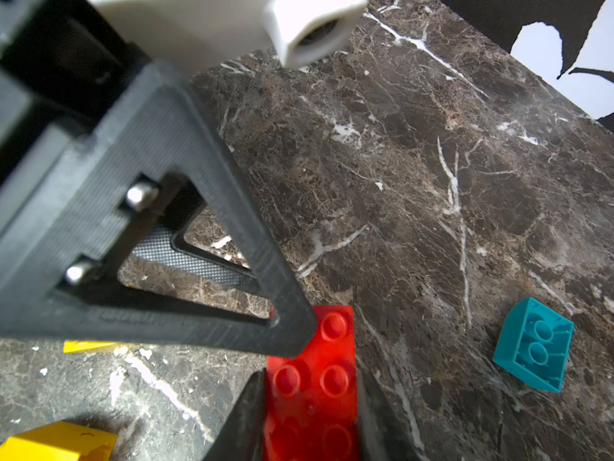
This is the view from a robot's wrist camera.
viewer distance to the red brick located at x=312, y=383: 84 mm
distant one of the spot at pixel x=485, y=14, the spot at pixel x=179, y=381: The spot at pixel x=485, y=14
the spot at pixel x=485, y=14 / the red brick located at x=312, y=383 distance: 469 mm
the spot at pixel x=345, y=277 distance to camera: 204 mm
the spot at pixel x=482, y=43 ↔ the spot at pixel x=179, y=381 distance: 458 mm
the spot at pixel x=405, y=321 distance from lens: 195 mm
the spot at pixel x=482, y=43 depth (from camera): 324 mm
